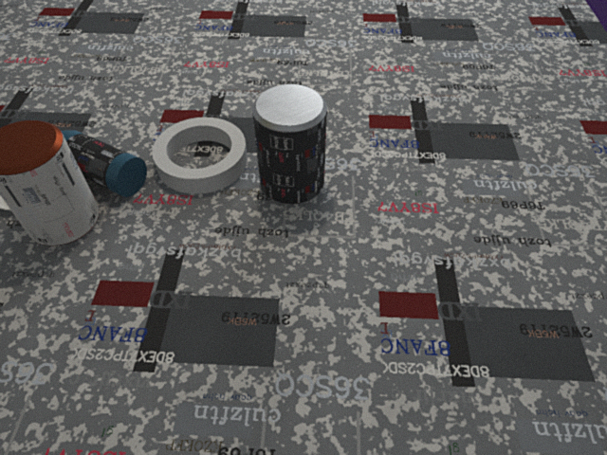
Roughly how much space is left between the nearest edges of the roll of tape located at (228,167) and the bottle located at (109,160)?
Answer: Approximately 0.4 in.
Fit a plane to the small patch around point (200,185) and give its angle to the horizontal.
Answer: Approximately 90 degrees.
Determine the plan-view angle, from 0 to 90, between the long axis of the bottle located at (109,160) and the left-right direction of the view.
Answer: Approximately 29 degrees.
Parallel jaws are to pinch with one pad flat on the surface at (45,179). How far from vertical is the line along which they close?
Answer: Approximately 90 degrees.
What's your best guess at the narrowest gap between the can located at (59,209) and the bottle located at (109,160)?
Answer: Approximately 0.4 in.
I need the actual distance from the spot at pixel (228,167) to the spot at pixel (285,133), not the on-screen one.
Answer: Approximately 4.4 in.
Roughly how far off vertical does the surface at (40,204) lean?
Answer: Approximately 0 degrees.
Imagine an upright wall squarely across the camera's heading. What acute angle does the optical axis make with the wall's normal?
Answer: Approximately 51 degrees.
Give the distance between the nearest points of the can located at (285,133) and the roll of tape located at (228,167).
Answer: Approximately 0.9 in.
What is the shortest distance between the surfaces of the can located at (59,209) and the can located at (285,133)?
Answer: Approximately 7.0 in.
